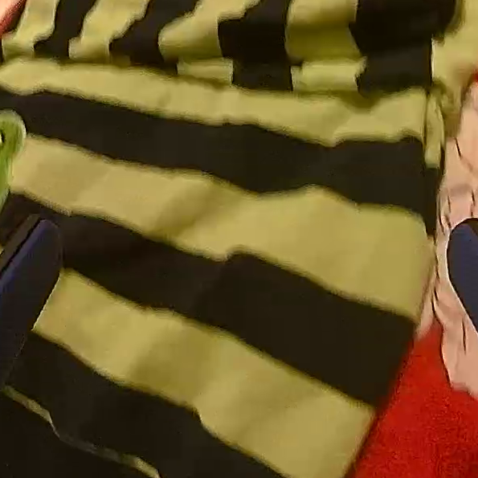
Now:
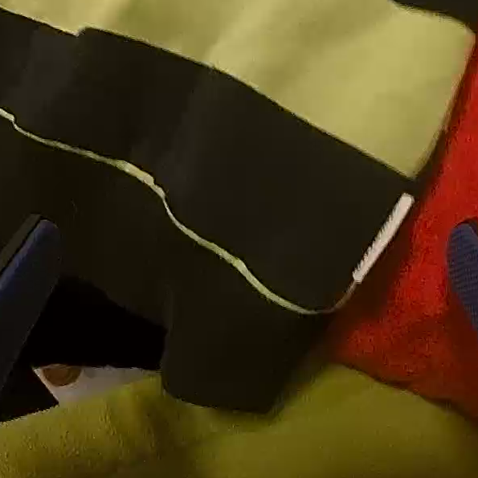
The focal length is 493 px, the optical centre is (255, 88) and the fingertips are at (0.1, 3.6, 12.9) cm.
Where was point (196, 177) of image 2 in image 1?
out of view
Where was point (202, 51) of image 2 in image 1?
[189, 398]
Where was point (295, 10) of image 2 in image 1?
[253, 395]
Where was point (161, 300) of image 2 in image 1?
out of view
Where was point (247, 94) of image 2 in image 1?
[220, 442]
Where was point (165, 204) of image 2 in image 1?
out of view
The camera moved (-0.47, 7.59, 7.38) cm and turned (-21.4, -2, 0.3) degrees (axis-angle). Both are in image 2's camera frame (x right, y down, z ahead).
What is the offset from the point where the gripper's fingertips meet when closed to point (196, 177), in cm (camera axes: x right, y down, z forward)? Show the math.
Same point in image 1: out of view, so can't triangulate
Depth ≈ 13.7 cm
Right of the camera = (x - centre x) × depth / focal length = (196 - 255) × 13.7 / 493 = -1.6 cm
Down from the camera = (y - centre y) × depth / focal length = (177 - 88) × 13.7 / 493 = 2.5 cm
Offset = (right, down, depth) - fingertips = (-1.6, 2.5, 13.7) - (0.1, 3.6, 12.9) = (-1.7, -1.1, 0.8) cm
Between the fingers? maybe
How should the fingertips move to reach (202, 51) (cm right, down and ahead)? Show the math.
Same point in image 1: (189, 398)
Lens distortion: too large to triangulate
Depth ≈ 15.1 cm
Right of the camera = (x - centre x) × depth / focal length = (202 - 255) × 15.1 / 493 = -1.6 cm
Down from the camera = (y - centre y) × depth / focal length = (51 - 88) × 15.1 / 493 = -1.1 cm
Offset = (right, down, depth) - fingertips = (-1.6, -1.1, 15.1) - (0.1, 3.6, 12.9) = (-1.7, -4.7, 2.2) cm
Between the fingers? no
